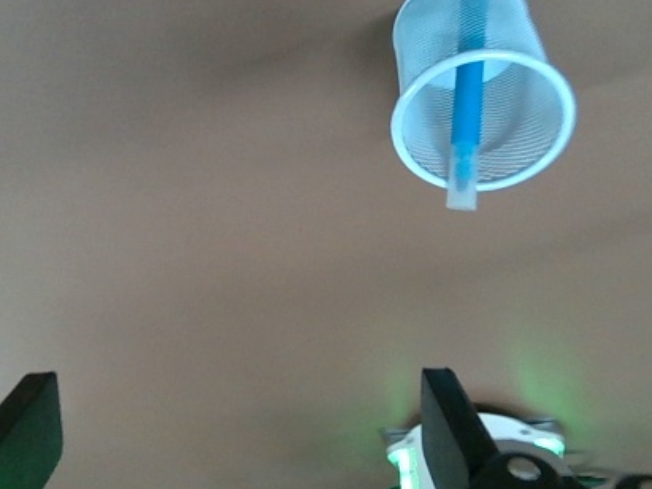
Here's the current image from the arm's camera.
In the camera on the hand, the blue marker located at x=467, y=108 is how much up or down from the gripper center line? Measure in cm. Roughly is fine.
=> 7 up
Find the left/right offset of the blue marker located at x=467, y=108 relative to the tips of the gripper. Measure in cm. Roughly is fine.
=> 12 right
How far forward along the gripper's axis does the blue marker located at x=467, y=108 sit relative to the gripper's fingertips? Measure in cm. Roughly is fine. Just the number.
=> 19
